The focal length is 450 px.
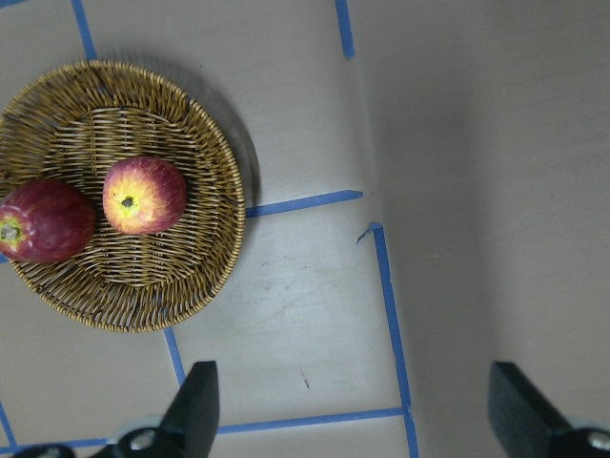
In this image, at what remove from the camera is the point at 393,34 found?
381mm

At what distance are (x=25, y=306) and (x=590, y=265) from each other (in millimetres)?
585

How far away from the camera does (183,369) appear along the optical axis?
0.492m

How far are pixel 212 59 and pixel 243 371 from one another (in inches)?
12.58

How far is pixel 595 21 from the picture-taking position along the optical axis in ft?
1.195

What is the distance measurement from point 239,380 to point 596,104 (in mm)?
438

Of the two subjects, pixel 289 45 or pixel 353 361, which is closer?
pixel 289 45

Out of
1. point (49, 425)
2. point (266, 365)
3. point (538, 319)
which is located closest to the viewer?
point (538, 319)

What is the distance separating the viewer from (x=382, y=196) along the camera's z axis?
421 millimetres

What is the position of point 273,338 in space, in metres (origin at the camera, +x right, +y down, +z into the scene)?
(-0.043, 0.116, 0.471)

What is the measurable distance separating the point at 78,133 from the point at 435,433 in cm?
48.0

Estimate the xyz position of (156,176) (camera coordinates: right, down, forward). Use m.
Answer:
(-0.132, -0.044, 0.375)

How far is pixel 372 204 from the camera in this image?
42.4 cm

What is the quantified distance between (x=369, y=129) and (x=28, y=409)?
50.7cm

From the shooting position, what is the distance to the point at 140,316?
44.2 cm

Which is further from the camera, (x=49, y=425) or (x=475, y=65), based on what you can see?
(x=49, y=425)

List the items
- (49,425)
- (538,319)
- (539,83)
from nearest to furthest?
(539,83) → (538,319) → (49,425)

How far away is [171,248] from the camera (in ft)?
1.466

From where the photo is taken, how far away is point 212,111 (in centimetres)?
41.2

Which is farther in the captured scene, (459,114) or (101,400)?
(101,400)

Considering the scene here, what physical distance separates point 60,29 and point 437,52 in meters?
0.339

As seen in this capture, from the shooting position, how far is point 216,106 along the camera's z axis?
41.1 cm

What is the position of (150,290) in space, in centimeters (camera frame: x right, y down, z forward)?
(-16.7, 6.3, 45.5)
